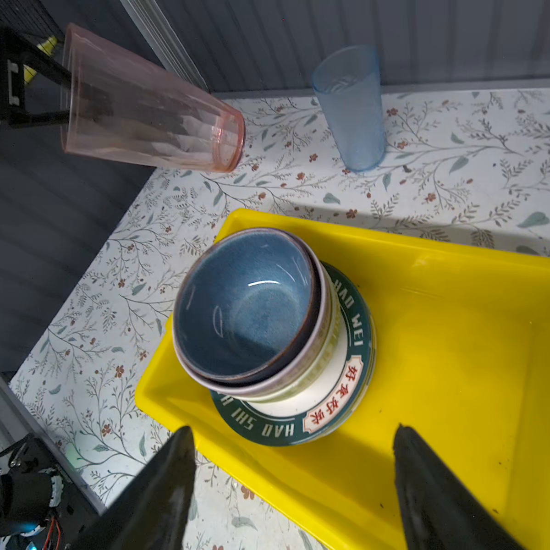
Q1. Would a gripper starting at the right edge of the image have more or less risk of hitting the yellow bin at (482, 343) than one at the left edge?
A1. More

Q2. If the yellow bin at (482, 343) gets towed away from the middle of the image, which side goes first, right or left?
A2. Right

